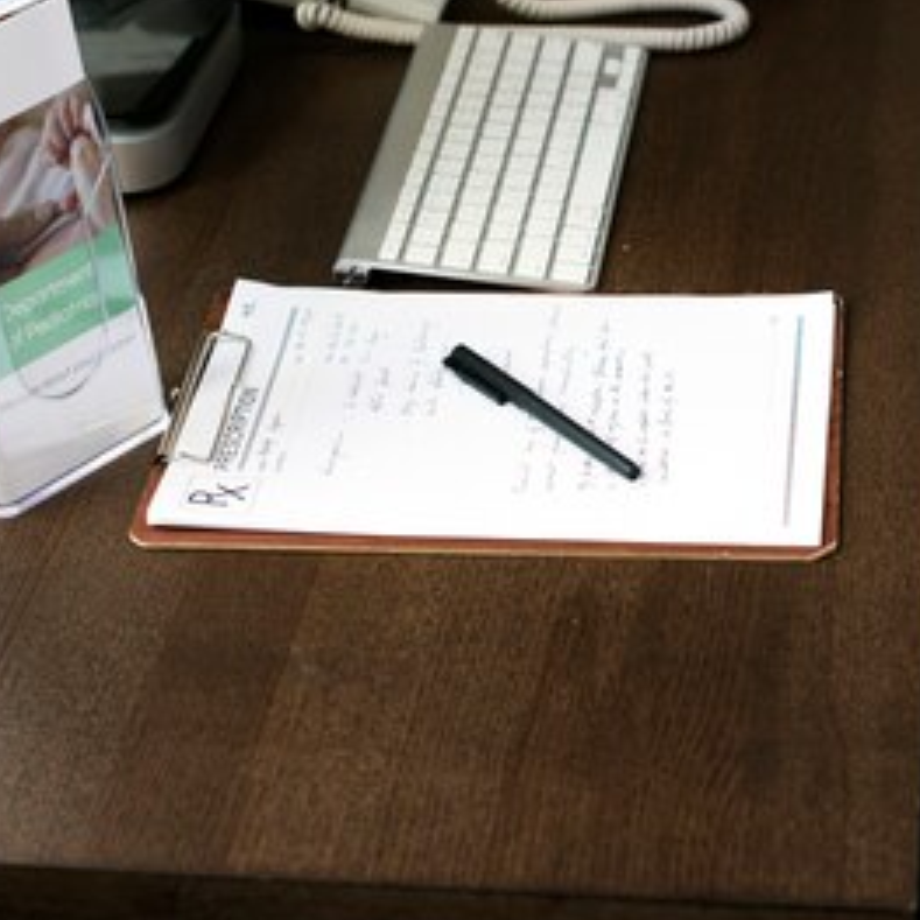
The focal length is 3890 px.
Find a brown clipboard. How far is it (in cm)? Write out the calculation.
Pixel: (491, 547)
Endpoints: (141, 498), (841, 505)
Span in pixels = √((841 − 141)² + (505 − 498)²) = 700 px
Physical span ≈ 29.6 cm
Depth = focal length × physical span ÷ span in pixels = 3890 × 29.6 ÷ 700 = 164.5 cm
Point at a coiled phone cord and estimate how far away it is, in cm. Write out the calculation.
Pixel: (561, 15)
Endpoints: (295, 12), (750, 15)
Span in pixels = √((750 − 295)² + (15 − 12)²) = 455 px
Physical span ≈ 23.8 cm
Depth = focal length × physical span ÷ span in pixels = 3890 × 23.8 ÷ 455 = 203.5 cm
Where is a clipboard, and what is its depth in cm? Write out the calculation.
Pixel: (494, 449)
Endpoints: (166, 435), (837, 421)
Span in pixels = √((837 − 166)² + (435 − 421)²) = 671 px
Physical span ≈ 29.2 cm
Depth = focal length × physical span ÷ span in pixels = 3890 × 29.2 ÷ 671 = 169.3 cm
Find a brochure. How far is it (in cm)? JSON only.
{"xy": [1, 236], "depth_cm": 159.4}
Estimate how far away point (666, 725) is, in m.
1.539
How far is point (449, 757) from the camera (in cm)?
152.8
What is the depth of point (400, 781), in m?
1.519
